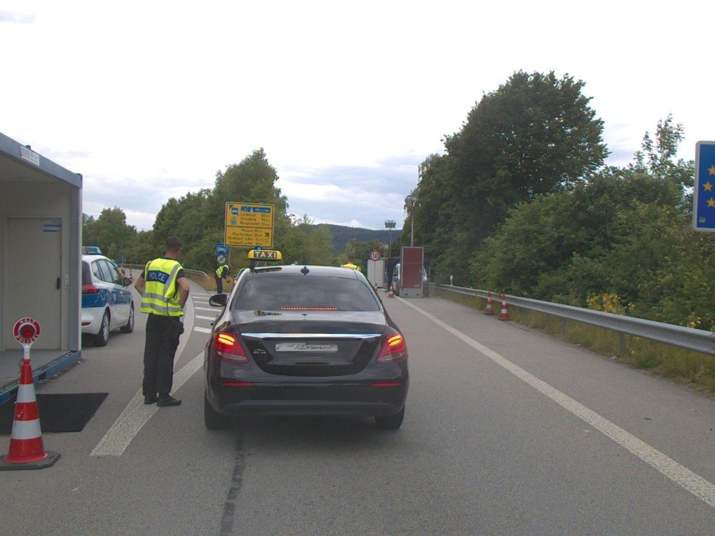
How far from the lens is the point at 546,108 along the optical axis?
136 feet

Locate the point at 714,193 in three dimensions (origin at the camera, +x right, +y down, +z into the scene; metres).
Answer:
(6.22, -1.23, 13.24)

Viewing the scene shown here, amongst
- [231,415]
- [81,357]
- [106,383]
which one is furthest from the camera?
[81,357]

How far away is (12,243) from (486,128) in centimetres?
3305

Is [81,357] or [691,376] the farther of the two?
[81,357]

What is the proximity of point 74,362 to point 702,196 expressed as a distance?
10800mm

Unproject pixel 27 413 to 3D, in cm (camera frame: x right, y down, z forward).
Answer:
(-248, 104, 560)

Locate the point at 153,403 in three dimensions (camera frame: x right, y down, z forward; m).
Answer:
(-2.17, 1.38, 7.96)

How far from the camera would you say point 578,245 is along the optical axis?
23929 mm

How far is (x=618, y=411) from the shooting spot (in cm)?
813

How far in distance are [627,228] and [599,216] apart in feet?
3.09

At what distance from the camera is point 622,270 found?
1975 cm

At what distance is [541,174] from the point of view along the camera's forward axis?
40.6m

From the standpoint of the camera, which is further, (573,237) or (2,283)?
(573,237)

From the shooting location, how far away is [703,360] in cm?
1108

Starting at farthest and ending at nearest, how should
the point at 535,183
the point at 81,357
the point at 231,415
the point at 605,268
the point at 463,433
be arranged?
the point at 535,183, the point at 605,268, the point at 81,357, the point at 463,433, the point at 231,415

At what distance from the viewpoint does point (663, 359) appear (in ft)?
39.2

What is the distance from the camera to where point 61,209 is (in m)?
11.7

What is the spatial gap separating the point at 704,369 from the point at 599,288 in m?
9.56

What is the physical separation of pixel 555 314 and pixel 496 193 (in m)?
22.9

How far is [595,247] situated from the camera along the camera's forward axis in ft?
75.7

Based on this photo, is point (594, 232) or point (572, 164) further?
point (572, 164)

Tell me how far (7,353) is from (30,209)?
216 centimetres
